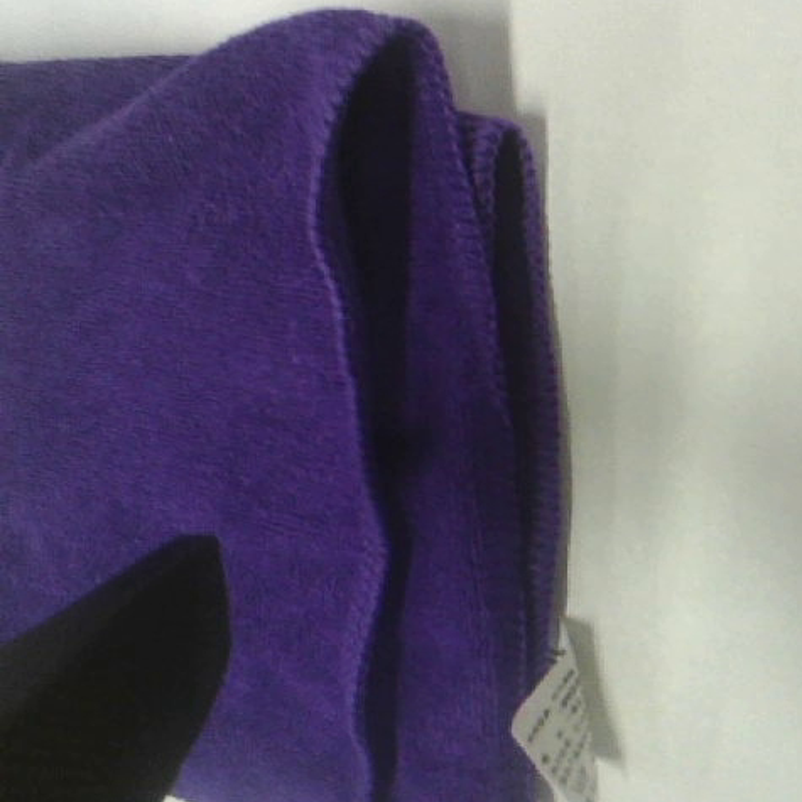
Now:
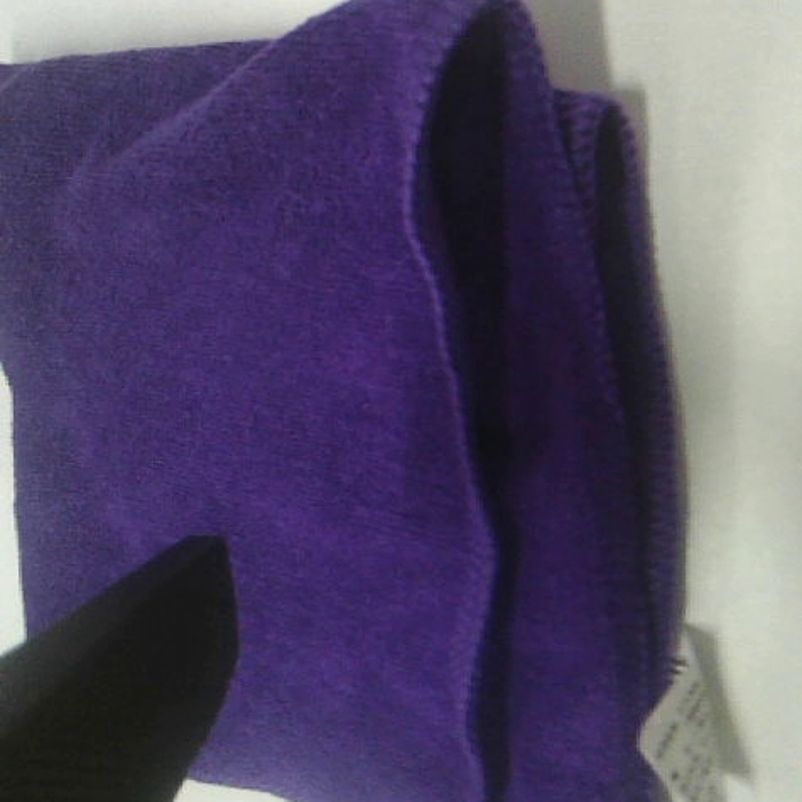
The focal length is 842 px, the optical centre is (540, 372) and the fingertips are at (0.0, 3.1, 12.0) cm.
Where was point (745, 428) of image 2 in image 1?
[624, 432]
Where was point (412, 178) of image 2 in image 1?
[319, 190]
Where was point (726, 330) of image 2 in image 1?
[612, 340]
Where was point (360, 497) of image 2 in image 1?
[259, 499]
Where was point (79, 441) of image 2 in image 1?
out of view
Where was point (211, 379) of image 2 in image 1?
[119, 383]
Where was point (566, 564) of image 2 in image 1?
[453, 561]
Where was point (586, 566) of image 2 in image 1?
[472, 563]
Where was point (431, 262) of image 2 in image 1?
[334, 271]
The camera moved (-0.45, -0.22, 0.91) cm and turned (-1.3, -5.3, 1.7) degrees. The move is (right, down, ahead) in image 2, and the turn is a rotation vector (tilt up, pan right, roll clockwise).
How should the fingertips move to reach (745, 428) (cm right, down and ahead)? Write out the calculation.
In image 1: (624, 432)
Lens distortion: small
Without the rotation = (624, 432) rotated by (1.3, 5.3, -1.7) degrees = (705, 410)
Disparity in x = 705 - 745 = -40 px
Pixels from centre = 705 - 540 = 165 px
Depth = (focal length * move right - pixels from centre * move ahead) / disparity = (842 * (-0.45) - 165 * 0.91) / (-40) = (-378.9 - 150.15) / (-40) = -529.05 / (-40) = 13.2 cm
Right of the camera = (x - centre x) * depth / focal length = (745 - 540) * 13.2 / 842 = 3.2 cm
Down from the camera = (y - centre y) * depth / focal length = (428 - 372) * 13.2 / 842 = 0.9 cm
From the fingertips = (right, down, depth) - fingertips = (3.2, 0.9, 13.2) - (0.0, 3.1, 12.0) = (3.2, -2.2, 1.2) cm
If I closed now, would that point be between the fingertips? no
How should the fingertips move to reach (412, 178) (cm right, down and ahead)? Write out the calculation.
In image 1: (319, 190)
Lens distortion: small
Without the rotation = (319, 190) rotated by (1.3, 5.3, -1.7) degrees = (394, 179)
Disparity in x = 394 - 412 = -18 px
Pixels from centre = 394 - 540 = -146 px
Depth = (focal length * move right - pixels from centre * move ahead) / disparity = (842 * (-0.45) - (-146) * 0.91) / (-18) = (-378.9 - (-132.86)) / (-18) = -246.04 / (-18) = 13.7 cm
Right of the camera = (x - centre x) * depth / focal length = (412 - 540) * 13.7 / 842 = -2.1 cm
Down from the camera = (y - centre y) * depth / focal length = (178 - 372) * 13.7 / 842 = -3.2 cm
From the fingertips = (right, down, depth) - fingertips = (-2.1, -3.2, 13.7) - (0.0, 3.1, 12.0) = (-2.1, -6.3, 1.7) cm
If I closed now, would that point be between the fingertips? no
